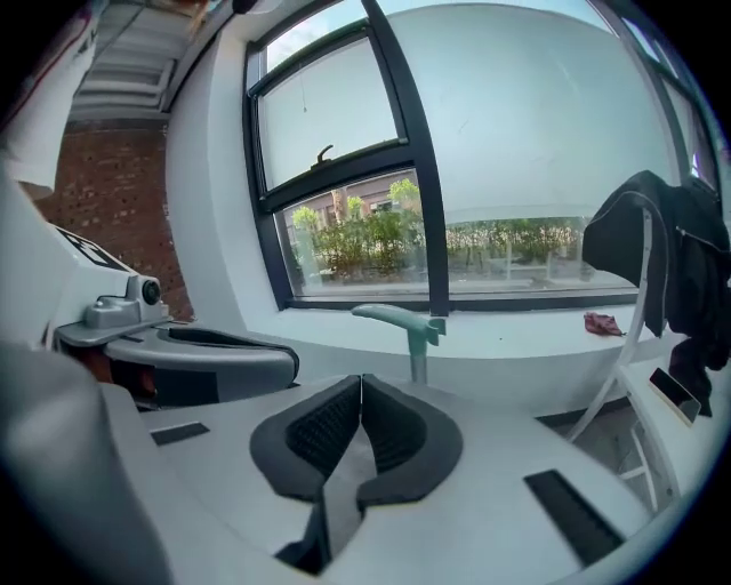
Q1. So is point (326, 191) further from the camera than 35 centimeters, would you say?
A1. yes

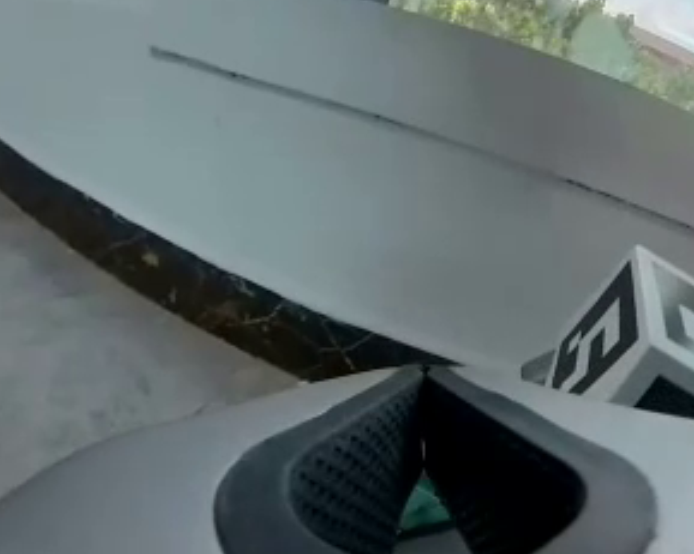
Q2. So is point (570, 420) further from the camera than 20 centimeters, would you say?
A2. no

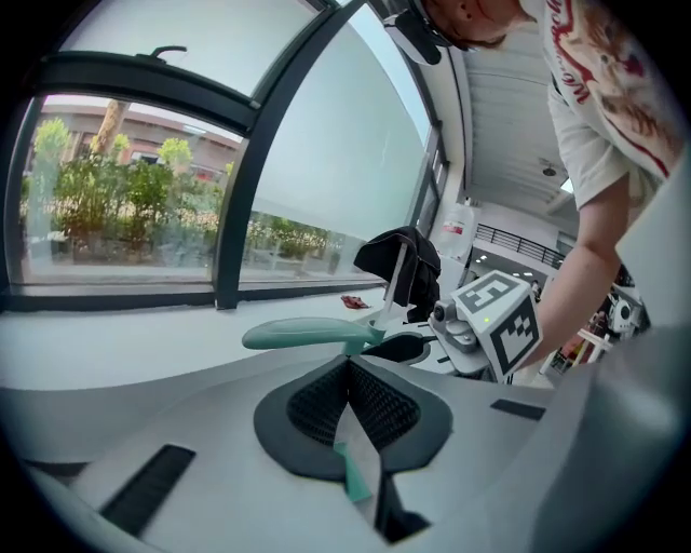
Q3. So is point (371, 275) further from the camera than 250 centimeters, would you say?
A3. no

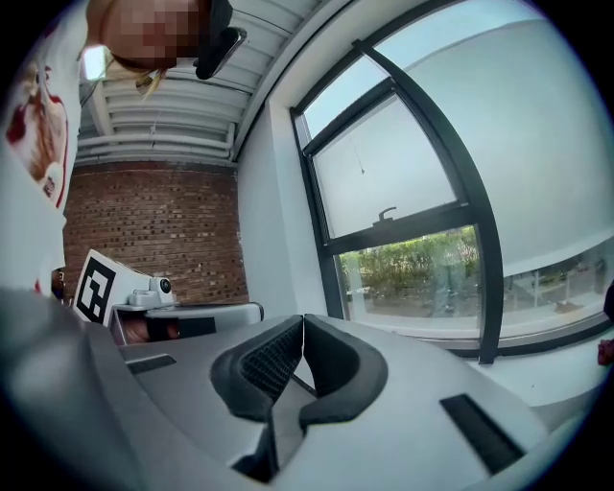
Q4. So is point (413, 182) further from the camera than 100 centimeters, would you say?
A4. no

